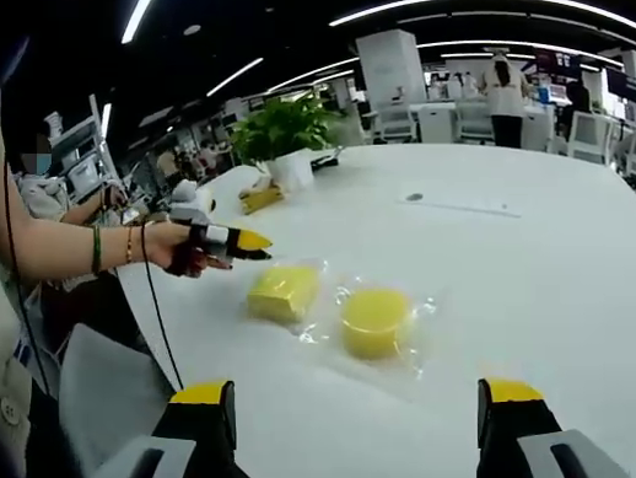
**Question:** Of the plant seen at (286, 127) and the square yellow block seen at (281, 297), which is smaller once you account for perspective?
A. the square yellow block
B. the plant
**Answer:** A.

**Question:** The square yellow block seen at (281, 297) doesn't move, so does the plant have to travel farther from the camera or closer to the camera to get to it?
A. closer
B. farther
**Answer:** A.

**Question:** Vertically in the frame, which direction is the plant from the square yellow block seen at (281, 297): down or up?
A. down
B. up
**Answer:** B.

